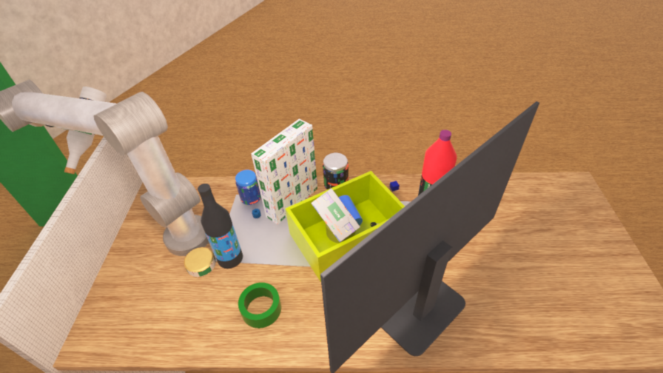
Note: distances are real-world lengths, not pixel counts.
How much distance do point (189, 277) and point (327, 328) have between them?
621mm

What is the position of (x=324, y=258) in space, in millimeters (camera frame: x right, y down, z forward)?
(-19, 191, 1060)

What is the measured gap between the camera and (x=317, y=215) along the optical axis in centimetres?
124.9

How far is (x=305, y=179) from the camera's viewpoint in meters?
1.294

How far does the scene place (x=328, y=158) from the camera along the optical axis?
132.6 centimetres

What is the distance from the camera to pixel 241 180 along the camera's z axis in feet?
4.188

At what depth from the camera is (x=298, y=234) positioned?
3.749ft

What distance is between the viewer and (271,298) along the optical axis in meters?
1.097

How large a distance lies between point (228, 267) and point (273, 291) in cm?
18.3

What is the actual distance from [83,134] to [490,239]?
1.381 m

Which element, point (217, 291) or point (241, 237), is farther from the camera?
point (241, 237)

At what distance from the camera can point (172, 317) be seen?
3.508 ft

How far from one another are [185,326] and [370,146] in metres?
2.010

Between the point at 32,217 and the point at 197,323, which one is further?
the point at 32,217

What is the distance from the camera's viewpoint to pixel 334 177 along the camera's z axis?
1.313m

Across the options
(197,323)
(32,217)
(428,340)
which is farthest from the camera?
(32,217)

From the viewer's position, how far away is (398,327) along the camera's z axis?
1.016 m

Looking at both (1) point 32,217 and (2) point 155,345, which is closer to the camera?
(2) point 155,345

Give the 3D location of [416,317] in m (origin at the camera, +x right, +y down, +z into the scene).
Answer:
(0.218, 0.337, 1.031)

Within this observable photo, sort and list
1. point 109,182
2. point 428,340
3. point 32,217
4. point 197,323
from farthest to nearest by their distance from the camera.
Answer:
1. point 32,217
2. point 109,182
3. point 197,323
4. point 428,340

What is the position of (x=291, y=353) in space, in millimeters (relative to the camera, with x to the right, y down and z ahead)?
(-100, 414, 992)

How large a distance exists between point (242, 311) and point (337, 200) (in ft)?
1.243

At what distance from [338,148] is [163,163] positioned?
189.4 cm
